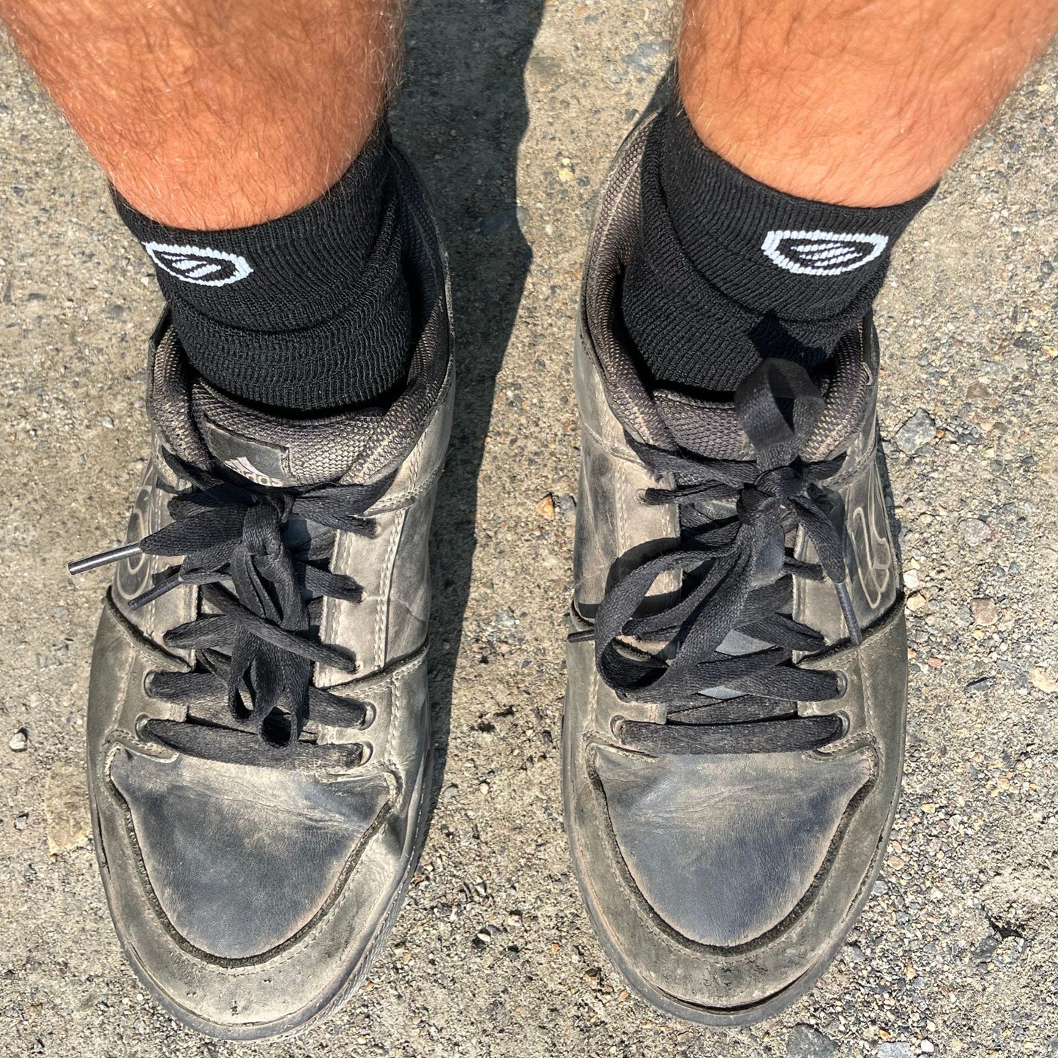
Ignore everything else; how wide is the worn leather sneaker near x=728, y=665? Measure in mm. Digits only. 109
What is the longest dimension of the worn leather sneaker near x=728, y=665? Measure in mm. Digits only. 288
Determine the physical width of the black sock near x=743, y=266. Measure in mm. Digits only. 76
